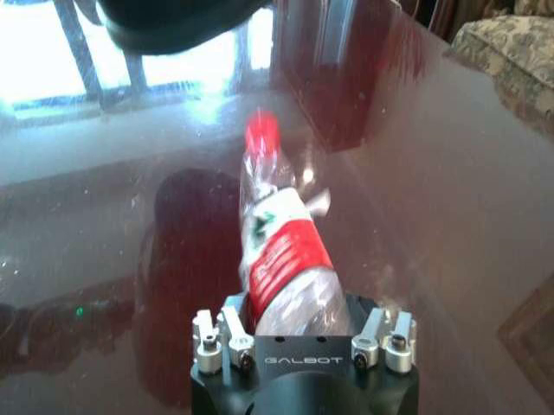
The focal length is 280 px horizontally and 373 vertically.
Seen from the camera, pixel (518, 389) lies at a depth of 20.8 cm.
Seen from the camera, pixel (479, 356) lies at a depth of 21.9 cm.
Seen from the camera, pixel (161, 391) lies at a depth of 19.3 cm.
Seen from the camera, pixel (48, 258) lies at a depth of 24.3 cm.
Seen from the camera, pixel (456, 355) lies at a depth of 21.9 cm.
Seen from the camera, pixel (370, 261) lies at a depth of 26.3 cm.
